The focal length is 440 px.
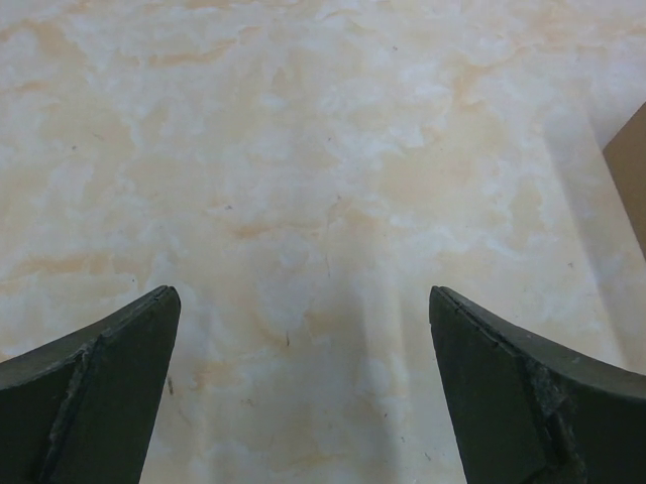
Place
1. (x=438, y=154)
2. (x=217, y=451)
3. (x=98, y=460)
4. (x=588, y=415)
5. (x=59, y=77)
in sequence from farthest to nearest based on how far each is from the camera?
(x=59, y=77) → (x=438, y=154) → (x=217, y=451) → (x=98, y=460) → (x=588, y=415)

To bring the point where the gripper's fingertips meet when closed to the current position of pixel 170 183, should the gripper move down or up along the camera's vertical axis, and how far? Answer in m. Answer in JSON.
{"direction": "up", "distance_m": 0.052}

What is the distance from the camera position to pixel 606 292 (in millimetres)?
204

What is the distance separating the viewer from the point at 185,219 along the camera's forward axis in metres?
0.226

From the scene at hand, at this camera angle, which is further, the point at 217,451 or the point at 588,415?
the point at 217,451

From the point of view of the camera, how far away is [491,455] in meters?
0.103

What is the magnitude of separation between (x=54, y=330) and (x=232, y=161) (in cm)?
12.4

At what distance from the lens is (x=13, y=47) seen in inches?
11.17

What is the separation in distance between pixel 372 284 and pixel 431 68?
0.464 feet

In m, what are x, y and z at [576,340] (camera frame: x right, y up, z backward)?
(0.111, -0.043, -0.196)

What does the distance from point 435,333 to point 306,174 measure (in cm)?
12.0

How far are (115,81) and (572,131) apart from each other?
0.271 metres

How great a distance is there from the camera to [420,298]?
20.5cm

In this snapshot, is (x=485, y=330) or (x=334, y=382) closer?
(x=485, y=330)

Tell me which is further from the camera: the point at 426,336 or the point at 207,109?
the point at 207,109

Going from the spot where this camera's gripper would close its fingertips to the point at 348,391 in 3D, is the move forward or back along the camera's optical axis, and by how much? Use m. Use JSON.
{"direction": "forward", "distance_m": 0.040}

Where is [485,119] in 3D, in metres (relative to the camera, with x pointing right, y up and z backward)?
(0.090, 0.068, -0.246)

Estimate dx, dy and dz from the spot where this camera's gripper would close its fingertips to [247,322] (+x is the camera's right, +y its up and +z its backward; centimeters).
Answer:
(-2.8, -1.8, -5.4)

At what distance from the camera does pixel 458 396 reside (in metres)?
0.124

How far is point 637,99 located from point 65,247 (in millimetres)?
322

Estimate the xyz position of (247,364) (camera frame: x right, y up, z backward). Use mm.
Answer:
(-34, -55, -195)

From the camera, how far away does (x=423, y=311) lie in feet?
0.666

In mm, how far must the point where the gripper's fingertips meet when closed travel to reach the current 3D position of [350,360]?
60

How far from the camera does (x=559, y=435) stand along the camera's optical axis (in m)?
0.076

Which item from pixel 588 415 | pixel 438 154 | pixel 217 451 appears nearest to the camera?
pixel 588 415

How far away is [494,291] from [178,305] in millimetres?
141

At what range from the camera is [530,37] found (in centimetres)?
27.0
